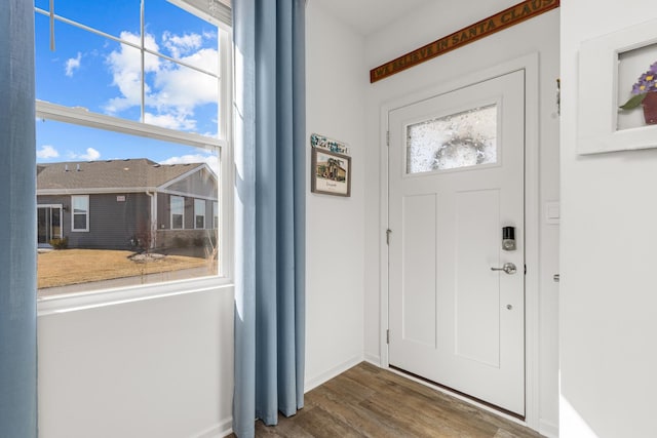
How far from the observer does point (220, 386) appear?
64.7 inches

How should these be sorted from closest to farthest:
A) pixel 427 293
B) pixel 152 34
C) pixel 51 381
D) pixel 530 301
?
1. pixel 51 381
2. pixel 152 34
3. pixel 530 301
4. pixel 427 293

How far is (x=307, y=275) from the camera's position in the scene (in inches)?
84.1

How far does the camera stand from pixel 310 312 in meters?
2.17

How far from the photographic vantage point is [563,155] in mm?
1186

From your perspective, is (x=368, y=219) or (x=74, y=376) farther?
(x=368, y=219)

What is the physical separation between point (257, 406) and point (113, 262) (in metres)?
1.18

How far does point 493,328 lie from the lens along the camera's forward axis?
189 cm

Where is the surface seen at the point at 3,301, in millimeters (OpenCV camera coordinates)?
(-1077, 272, 960)

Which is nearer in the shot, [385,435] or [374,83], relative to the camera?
[385,435]

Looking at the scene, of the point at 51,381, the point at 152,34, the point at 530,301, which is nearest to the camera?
the point at 51,381

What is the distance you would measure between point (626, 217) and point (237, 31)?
1.97 meters

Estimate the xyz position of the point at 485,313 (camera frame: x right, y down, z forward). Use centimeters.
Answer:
(104, 63, 193)

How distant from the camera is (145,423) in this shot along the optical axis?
54.3 inches

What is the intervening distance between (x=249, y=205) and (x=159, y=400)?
41.8 inches

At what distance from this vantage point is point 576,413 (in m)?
1.13

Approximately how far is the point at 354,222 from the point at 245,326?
4.19 ft

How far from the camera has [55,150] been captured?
4.01ft

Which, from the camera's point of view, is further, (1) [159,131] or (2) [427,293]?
(2) [427,293]

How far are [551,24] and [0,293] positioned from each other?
2.83 meters

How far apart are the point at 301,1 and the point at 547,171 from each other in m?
1.87

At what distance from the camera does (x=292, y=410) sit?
181cm

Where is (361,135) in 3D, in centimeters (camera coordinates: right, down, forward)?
(30, -74, 258)
